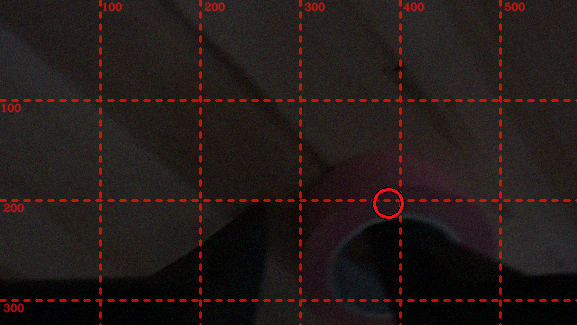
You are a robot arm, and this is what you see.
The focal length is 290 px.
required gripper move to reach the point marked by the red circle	2 cm to the right; 2 cm up; 2 cm back
